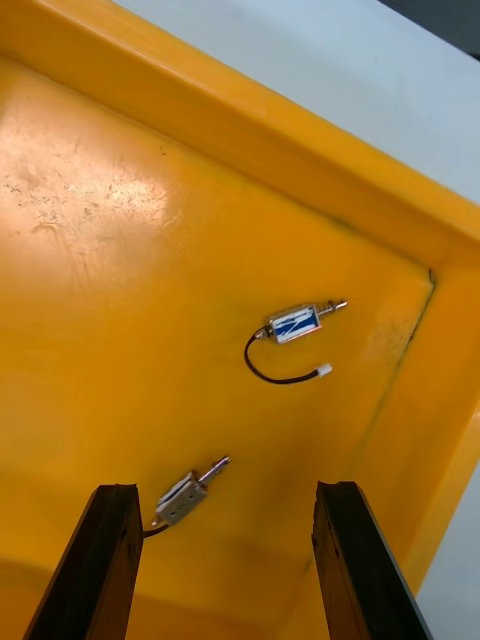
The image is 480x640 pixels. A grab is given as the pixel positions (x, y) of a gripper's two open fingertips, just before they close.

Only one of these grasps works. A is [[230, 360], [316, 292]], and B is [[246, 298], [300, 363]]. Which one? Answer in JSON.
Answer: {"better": "A", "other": "blocked"}

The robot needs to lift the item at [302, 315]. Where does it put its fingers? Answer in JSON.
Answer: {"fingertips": [[274, 298], [280, 351]]}

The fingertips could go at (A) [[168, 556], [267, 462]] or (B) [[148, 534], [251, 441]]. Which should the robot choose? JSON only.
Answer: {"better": "B", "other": "misses"}

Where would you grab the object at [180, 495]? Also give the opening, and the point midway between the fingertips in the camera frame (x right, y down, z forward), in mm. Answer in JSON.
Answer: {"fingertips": [[175, 462], [213, 502]], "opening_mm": 37, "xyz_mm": [-22, 108, 245]}

